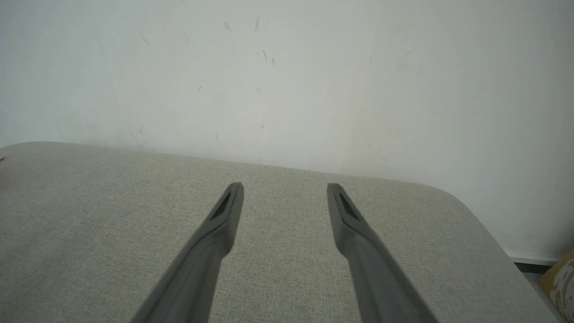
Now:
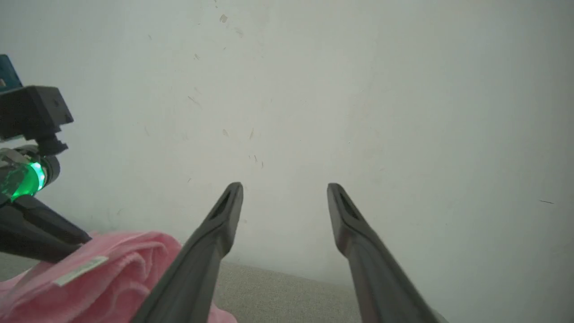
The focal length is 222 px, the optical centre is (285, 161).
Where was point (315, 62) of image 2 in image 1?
out of view
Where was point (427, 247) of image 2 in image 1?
[448, 137]
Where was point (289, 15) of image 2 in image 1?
out of view
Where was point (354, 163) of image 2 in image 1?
[375, 48]
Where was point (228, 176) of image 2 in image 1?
[239, 80]
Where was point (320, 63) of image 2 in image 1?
out of view
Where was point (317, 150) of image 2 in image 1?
[333, 36]
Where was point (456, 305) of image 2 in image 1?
[469, 191]
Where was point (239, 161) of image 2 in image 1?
[247, 61]
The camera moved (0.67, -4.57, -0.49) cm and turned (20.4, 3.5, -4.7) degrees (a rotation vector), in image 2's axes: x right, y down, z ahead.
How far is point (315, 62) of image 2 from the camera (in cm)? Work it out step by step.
In image 1: out of view, so can't triangulate
Depth ≈ 46.3 cm
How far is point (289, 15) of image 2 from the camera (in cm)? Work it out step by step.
In image 1: out of view, so can't triangulate
Depth ≈ 45.3 cm
